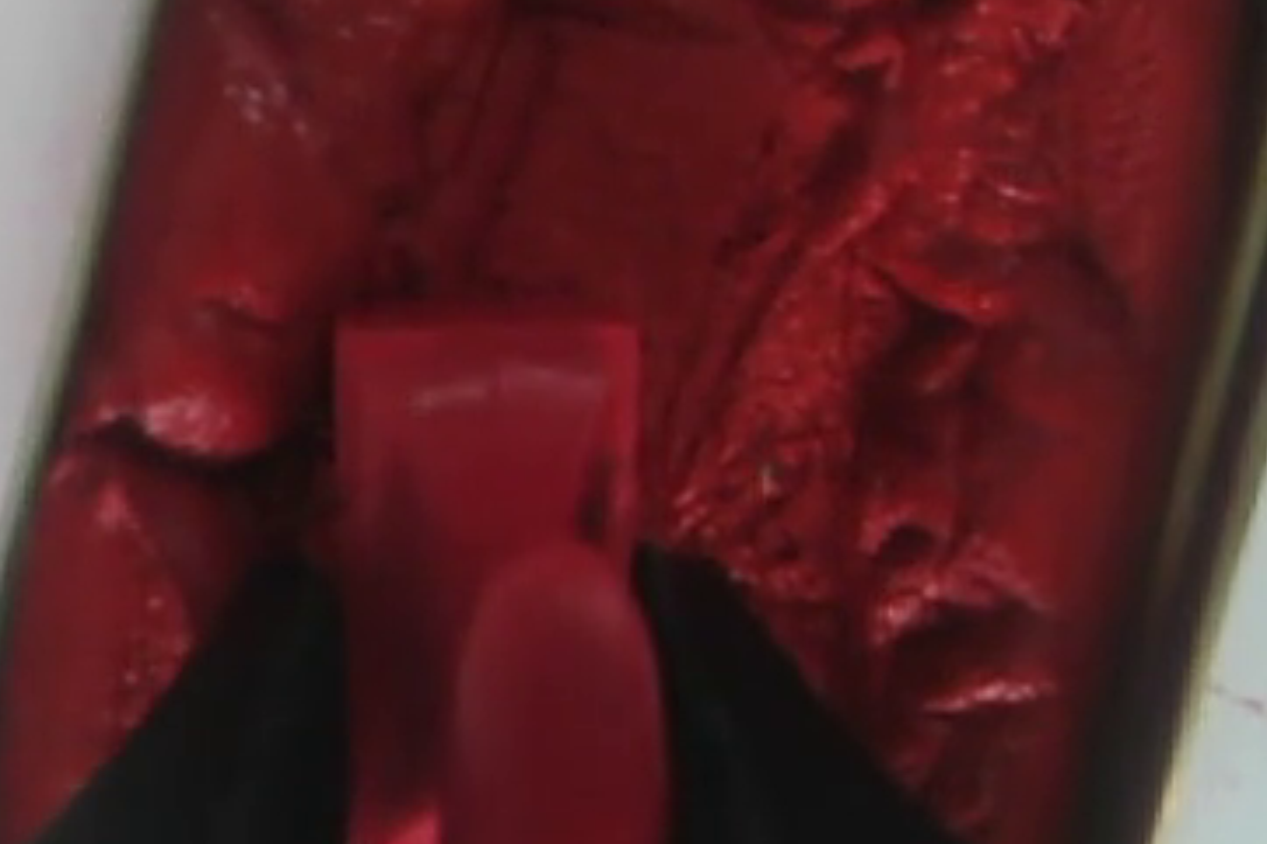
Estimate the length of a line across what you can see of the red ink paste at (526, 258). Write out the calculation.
True size ~ 7.4 cm
Edge pixels: (131, 162), (1168, 416)
Apparent size = sqrt((1168 - 131)**2 + (416 - 162)**2) = 1068 px
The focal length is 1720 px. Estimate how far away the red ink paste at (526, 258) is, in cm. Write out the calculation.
Distance = focal length * true size / apparent size = 1720 * 7.4 / 1068 = 11.9 cm
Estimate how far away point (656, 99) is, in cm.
11.7
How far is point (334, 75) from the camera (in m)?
0.114
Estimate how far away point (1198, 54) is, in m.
0.120
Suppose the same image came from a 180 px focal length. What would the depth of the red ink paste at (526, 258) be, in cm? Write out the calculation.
Distance = focal length * true size / apparent size = 180 * 7.4 / 1068 = 1.2 cm
